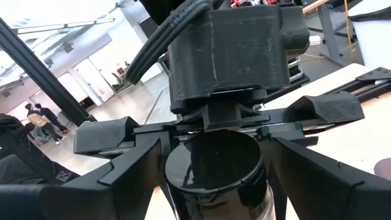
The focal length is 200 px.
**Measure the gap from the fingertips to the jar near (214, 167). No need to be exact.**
Approximately 2 centimeters

